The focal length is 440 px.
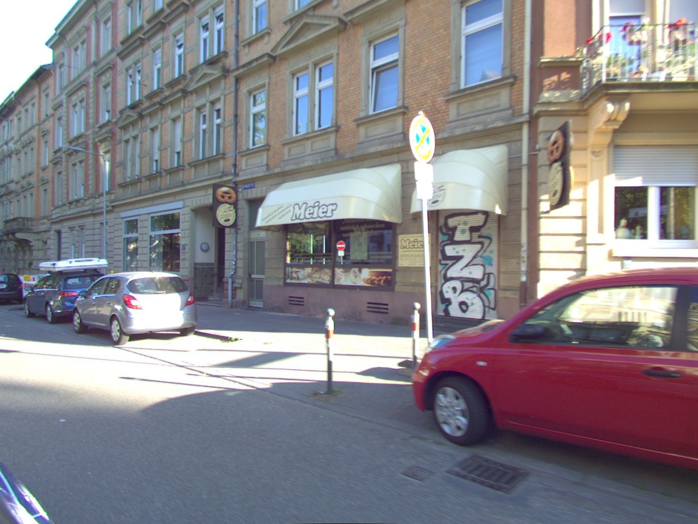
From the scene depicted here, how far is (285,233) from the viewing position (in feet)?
43.5

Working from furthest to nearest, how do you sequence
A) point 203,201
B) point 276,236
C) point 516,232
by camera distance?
1. point 203,201
2. point 276,236
3. point 516,232

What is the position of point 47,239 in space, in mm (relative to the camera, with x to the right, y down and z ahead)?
(-20872, -1524, 30034)

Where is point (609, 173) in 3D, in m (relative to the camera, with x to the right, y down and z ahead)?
(4.89, -1.61, 8.19)

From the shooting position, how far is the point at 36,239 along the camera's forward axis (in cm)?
3172

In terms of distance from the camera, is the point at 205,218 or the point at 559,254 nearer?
the point at 559,254

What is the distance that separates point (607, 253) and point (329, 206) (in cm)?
580

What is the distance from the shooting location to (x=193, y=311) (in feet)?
31.6

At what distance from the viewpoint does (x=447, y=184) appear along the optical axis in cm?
829

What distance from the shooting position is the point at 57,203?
2923 cm

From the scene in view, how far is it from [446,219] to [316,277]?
426 centimetres

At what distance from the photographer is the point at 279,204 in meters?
11.5

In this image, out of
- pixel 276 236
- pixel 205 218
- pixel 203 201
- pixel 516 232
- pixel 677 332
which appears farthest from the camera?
pixel 205 218

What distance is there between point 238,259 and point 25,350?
7.28 meters

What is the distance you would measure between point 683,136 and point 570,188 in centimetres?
289

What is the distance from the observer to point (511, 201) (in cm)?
882

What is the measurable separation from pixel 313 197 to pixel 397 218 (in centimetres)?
212

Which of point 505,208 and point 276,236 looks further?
point 276,236

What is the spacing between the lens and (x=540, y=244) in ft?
27.7

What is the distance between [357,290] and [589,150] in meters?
5.98

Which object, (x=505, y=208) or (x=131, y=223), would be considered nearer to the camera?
(x=505, y=208)

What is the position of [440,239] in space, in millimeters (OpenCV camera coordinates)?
(2074, -497, 9898)

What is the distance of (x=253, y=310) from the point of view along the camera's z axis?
1443 centimetres
